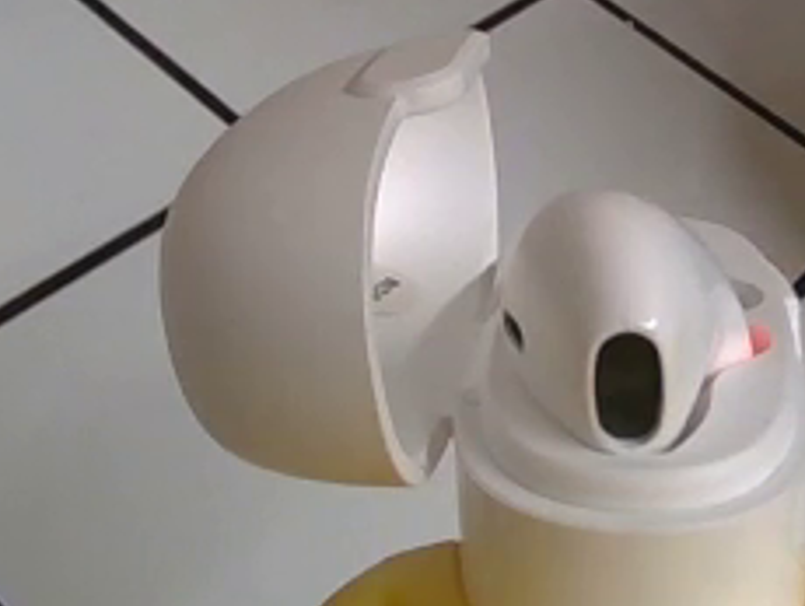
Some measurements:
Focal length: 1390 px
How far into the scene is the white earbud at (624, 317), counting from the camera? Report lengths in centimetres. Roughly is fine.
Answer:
The white earbud at (624, 317) lies at roughly 7 centimetres from the camera.
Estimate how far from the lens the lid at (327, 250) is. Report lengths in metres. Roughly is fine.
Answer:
The range from the camera to the lid at (327, 250) is 0.07 metres.
